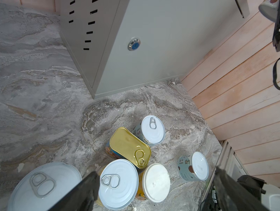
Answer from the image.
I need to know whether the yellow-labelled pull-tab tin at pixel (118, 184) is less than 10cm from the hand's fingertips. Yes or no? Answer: no
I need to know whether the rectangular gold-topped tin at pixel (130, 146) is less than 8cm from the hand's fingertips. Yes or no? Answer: no
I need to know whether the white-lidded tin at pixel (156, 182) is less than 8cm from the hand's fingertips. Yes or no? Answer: no
